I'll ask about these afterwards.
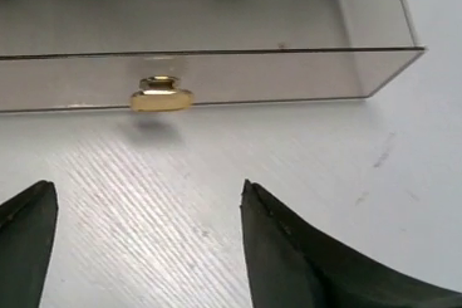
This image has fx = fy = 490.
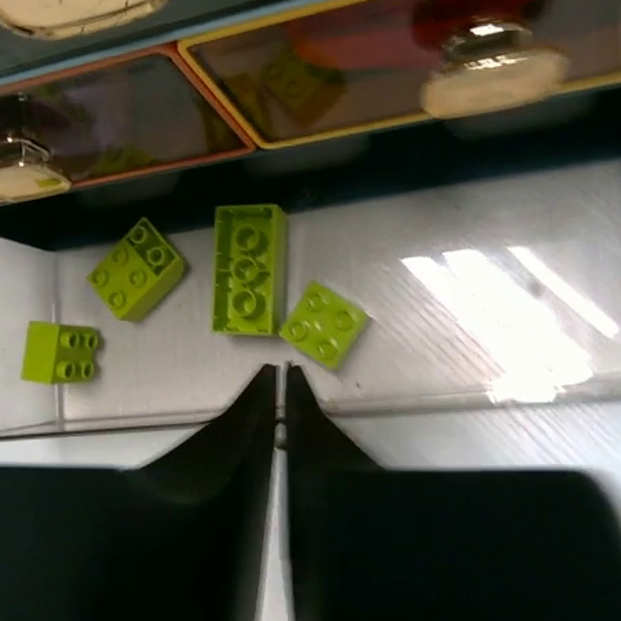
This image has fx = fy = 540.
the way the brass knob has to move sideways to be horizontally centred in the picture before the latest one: right.
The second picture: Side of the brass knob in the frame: right.
